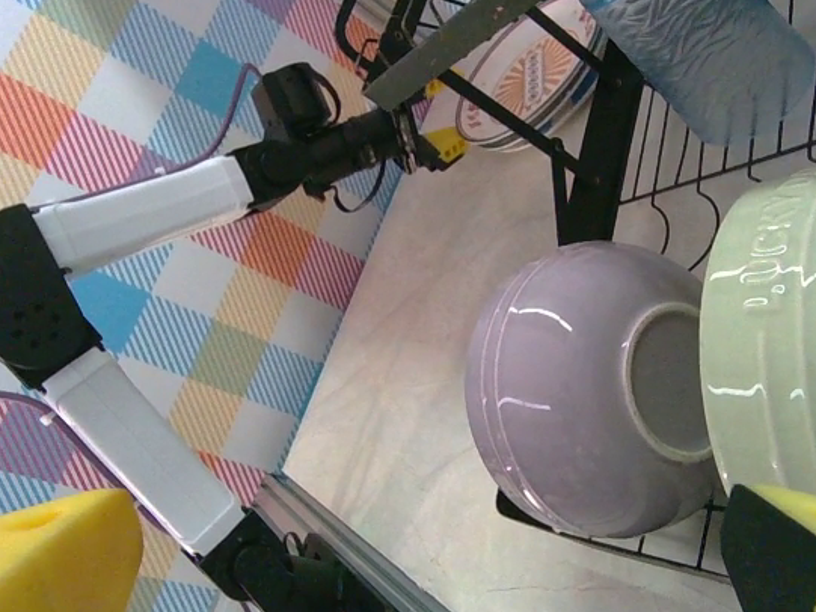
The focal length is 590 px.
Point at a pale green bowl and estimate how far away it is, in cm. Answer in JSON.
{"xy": [806, 315], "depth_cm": 16.7}
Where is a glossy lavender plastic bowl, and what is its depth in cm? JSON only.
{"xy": [584, 404], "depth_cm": 25.4}
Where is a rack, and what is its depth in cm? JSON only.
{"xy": [647, 186], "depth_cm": 44.4}
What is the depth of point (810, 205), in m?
0.184
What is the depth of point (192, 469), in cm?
50.2
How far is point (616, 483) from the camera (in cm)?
25.5
